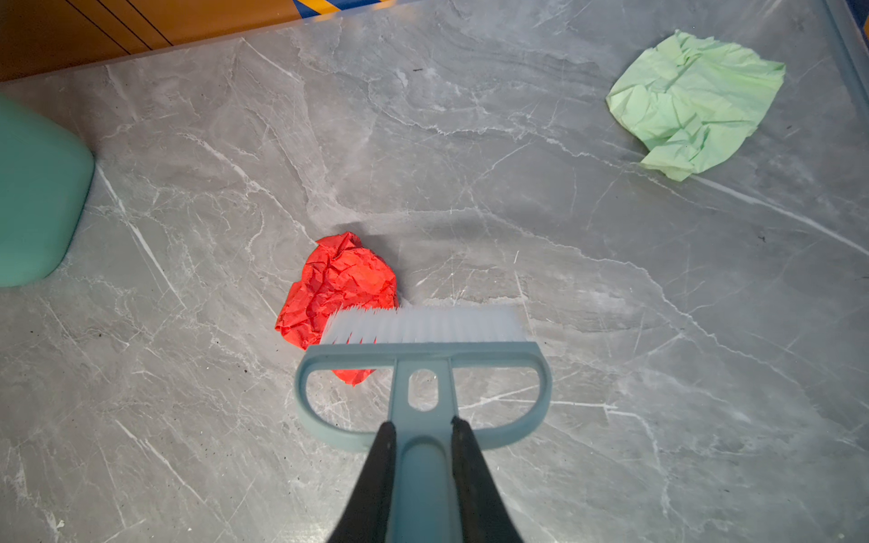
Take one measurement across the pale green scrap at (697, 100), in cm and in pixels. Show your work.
Physical size: about 11.0 cm
Edge pixels: (644, 51), (741, 142)
Size in the image = sqrt((741 - 644)^2 + (142 - 51)^2) = 133 px
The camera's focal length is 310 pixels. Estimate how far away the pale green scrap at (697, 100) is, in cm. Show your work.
Depth = focal length * physical size / size in the image = 310 * 11.0 / 133 = 25.6 cm
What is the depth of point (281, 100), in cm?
35.3
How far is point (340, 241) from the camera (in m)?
0.272
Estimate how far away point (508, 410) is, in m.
0.239
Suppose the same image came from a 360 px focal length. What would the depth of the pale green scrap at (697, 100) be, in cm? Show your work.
Depth = focal length * physical size / size in the image = 360 * 11.0 / 133 = 29.8 cm
